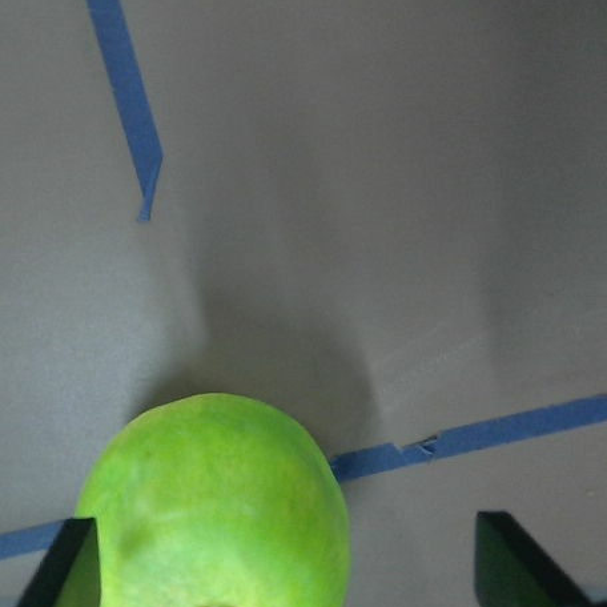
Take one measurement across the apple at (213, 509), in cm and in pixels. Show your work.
True size ~ 7.6 cm
Endpoints: (76, 509), (346, 509)
Apparent size = 346 - 76 = 270 px
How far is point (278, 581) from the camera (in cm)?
15.0
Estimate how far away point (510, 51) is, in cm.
18.4
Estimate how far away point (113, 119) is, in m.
0.19
